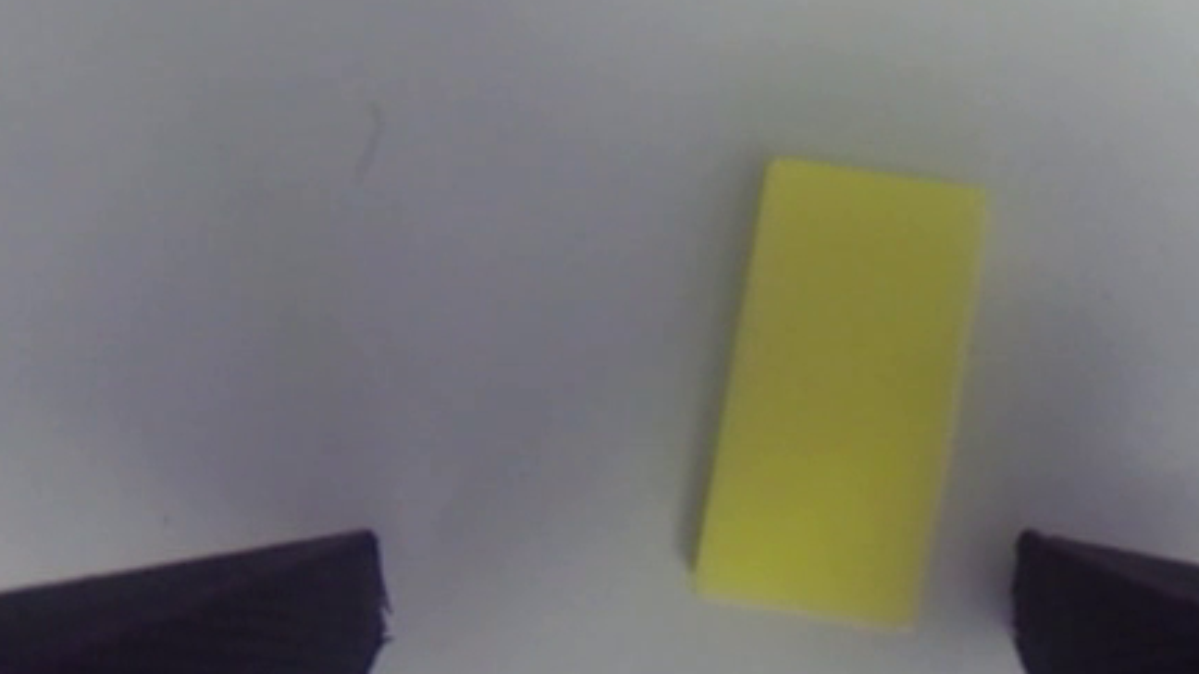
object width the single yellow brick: 2.2 centimeters
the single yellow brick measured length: 4.2 centimeters
